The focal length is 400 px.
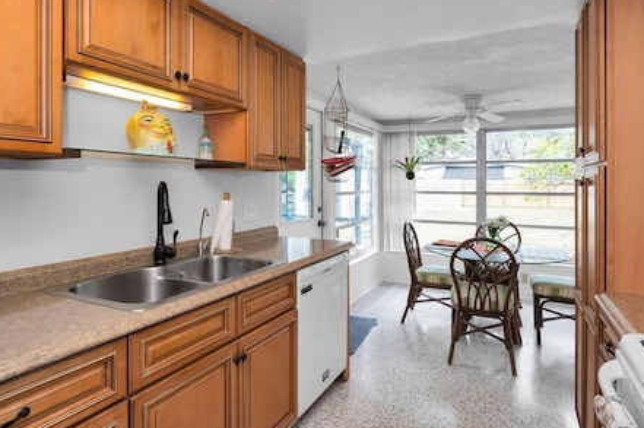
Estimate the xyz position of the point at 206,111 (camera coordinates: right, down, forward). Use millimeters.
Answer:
(-683, -606, 2354)

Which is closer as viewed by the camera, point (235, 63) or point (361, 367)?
point (235, 63)

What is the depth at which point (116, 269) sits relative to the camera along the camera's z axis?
183cm

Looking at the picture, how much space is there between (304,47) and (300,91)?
304 mm

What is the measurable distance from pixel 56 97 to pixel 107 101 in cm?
52

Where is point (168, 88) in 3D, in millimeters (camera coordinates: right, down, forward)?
(-687, -563, 1782)

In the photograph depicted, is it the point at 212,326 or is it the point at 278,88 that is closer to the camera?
the point at 212,326

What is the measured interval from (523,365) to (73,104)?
328 cm

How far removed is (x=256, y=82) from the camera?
2332 mm

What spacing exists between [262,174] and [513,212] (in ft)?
11.6

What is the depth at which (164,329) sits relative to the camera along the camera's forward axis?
130cm

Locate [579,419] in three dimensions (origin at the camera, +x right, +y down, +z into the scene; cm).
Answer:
(135, 108, 209)

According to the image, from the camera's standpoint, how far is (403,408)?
95.2 inches

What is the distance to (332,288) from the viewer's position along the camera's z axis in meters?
2.47

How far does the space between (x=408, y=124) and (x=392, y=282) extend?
2.21 metres

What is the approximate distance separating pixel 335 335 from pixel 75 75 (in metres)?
1.95

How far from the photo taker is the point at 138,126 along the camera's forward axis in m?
1.76

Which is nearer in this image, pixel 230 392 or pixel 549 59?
pixel 230 392

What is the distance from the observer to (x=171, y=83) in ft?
5.85

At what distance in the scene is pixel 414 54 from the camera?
288 cm

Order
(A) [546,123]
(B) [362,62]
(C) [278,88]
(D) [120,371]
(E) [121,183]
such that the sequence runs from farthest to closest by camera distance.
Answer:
(A) [546,123], (B) [362,62], (C) [278,88], (E) [121,183], (D) [120,371]

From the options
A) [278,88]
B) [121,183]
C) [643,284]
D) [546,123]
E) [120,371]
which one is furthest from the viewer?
[546,123]

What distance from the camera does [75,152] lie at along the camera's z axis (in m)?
1.41
